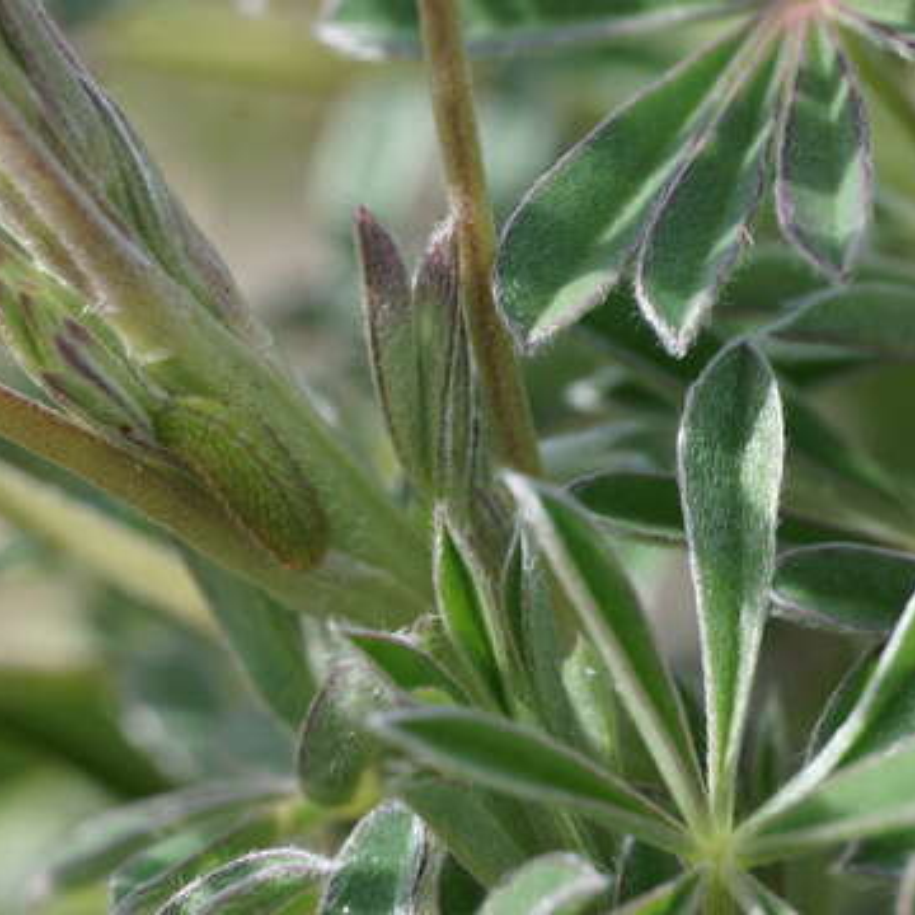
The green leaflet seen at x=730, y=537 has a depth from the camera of 16 cm.
